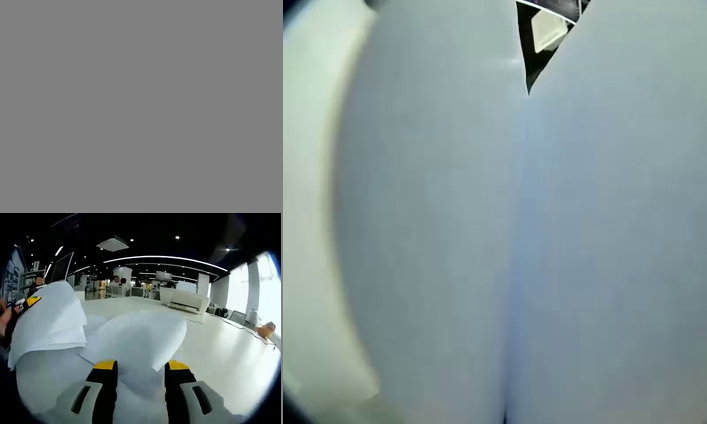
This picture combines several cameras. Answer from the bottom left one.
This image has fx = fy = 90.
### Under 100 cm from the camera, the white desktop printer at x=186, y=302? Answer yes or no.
Yes

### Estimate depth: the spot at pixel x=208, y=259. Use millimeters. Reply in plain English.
From where the picture was taken, the spot at pixel x=208, y=259 is about 2443 mm away.

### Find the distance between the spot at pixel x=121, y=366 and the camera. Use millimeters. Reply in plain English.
Measured from the camera, the spot at pixel x=121, y=366 is 113 mm away.

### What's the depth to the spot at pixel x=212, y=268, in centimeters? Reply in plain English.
The distance between the lens and the spot at pixel x=212, y=268 is 314.0 cm.

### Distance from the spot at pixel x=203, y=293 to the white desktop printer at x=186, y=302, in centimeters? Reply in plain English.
The 3D distance between the white desktop printer at x=186, y=302 and the spot at pixel x=203, y=293 comes to 517.9 cm.

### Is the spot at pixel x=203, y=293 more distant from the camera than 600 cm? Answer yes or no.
No

